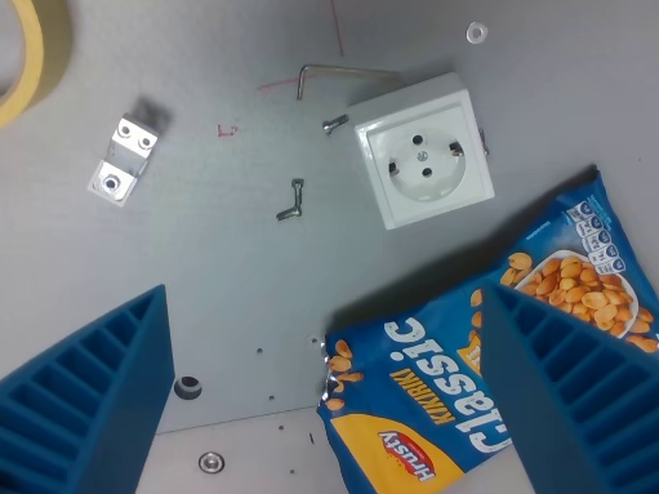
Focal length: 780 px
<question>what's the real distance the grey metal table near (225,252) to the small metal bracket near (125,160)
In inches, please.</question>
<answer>4.4 inches.</answer>
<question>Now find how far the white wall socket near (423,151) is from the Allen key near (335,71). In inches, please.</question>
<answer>3.5 inches.</answer>
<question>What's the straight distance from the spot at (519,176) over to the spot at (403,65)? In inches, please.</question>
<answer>4.9 inches.</answer>
